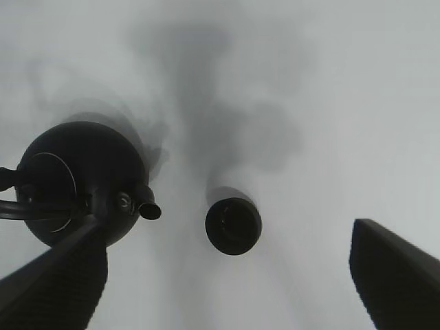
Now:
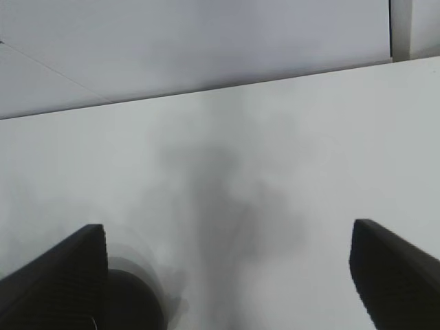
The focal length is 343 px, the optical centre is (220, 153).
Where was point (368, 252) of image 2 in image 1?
on the gripper
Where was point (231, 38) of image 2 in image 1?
out of view
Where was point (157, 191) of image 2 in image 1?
[124, 36]
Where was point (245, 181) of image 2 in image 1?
[226, 19]
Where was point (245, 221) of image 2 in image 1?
[227, 65]
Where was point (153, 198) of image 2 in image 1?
[121, 45]
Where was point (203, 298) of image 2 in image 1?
[184, 147]
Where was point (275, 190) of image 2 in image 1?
[261, 27]
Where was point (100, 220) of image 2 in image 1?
[65, 73]
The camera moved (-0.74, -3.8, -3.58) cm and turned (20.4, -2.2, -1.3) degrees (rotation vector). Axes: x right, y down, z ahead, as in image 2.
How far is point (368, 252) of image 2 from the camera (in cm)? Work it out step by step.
Same point in image 1: it moves with the camera, so can't triangulate
Depth ≈ 10.7 cm
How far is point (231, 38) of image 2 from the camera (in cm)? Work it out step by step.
Same point in image 1: out of view, so can't triangulate
Depth ≈ 39.0 cm
